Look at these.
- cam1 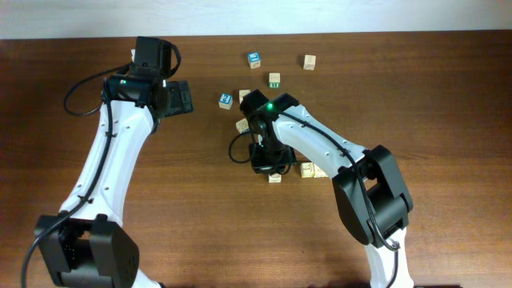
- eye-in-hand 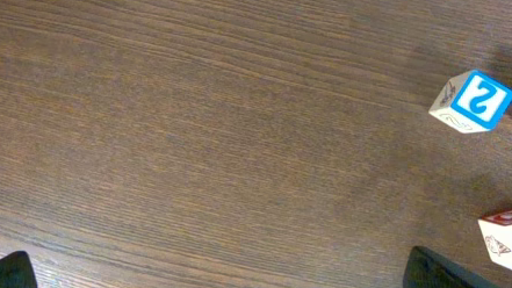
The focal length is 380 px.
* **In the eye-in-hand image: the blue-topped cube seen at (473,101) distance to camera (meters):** 0.251
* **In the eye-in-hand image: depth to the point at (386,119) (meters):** 0.282
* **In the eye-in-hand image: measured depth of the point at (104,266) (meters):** 0.276
